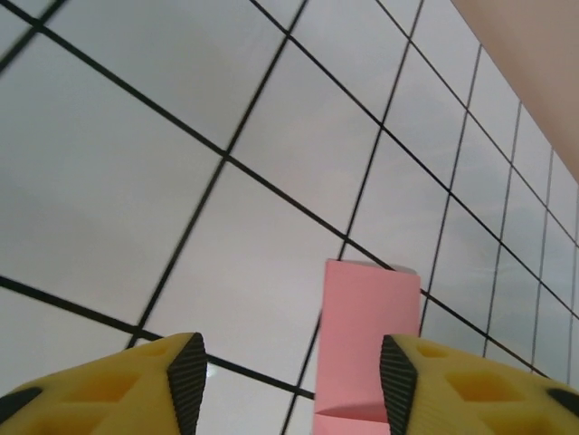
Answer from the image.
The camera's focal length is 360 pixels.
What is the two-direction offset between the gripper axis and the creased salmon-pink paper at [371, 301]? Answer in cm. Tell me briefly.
Go 5.7 centimetres to the right and 9.1 centimetres down.

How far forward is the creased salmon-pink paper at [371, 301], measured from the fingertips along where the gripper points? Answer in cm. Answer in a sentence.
Along the gripper's pointing direction, the creased salmon-pink paper at [371, 301] lies ahead of the fingertips by 13.2 centimetres.

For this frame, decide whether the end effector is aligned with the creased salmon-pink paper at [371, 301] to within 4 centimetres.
no

